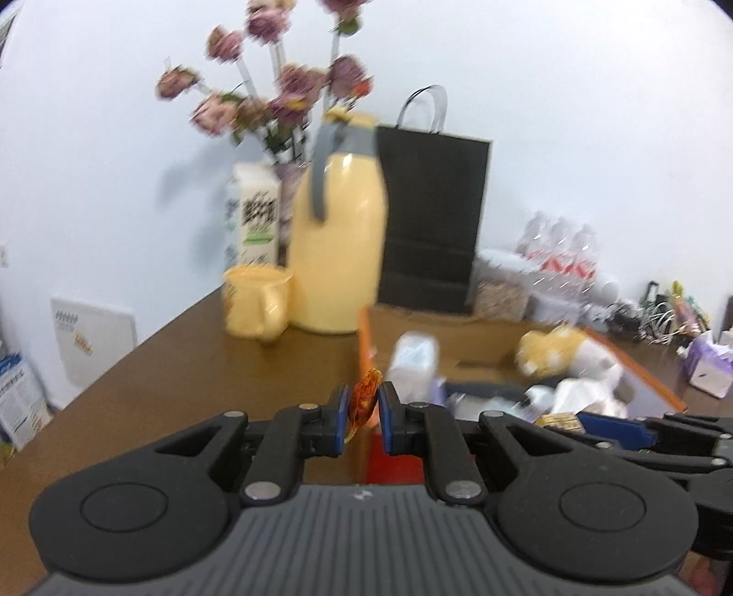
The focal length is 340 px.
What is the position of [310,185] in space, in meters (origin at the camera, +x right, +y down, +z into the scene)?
(-0.065, -0.146, 0.392)

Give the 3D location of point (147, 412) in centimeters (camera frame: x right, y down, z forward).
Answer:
(-20.1, 9.9, 26.1)

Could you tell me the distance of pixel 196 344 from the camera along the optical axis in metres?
0.398

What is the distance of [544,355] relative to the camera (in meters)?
0.350

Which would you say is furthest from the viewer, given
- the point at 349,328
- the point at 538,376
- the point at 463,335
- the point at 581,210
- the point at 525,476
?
the point at 581,210

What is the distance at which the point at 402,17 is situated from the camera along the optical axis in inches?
20.68

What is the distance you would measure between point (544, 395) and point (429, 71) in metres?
0.627

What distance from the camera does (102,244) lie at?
0.721 m

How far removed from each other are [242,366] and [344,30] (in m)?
0.458

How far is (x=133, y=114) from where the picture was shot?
2.006 feet

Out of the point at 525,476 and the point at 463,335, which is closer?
the point at 525,476

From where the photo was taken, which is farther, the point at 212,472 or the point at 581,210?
the point at 581,210

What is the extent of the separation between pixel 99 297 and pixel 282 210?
0.682 metres

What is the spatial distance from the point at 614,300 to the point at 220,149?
0.948 meters

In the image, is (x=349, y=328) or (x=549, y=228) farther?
(x=549, y=228)

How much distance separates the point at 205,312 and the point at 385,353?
286mm

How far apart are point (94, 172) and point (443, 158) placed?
883 mm

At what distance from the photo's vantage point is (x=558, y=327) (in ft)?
1.263

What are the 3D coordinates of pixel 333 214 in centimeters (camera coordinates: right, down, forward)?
(-4.0, -11.9, 43.1)

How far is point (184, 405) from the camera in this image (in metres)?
0.285

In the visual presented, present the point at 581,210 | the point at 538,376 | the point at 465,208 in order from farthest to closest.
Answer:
the point at 581,210 > the point at 465,208 > the point at 538,376

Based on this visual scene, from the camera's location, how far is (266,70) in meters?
0.581

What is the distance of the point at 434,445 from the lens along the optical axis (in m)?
0.078
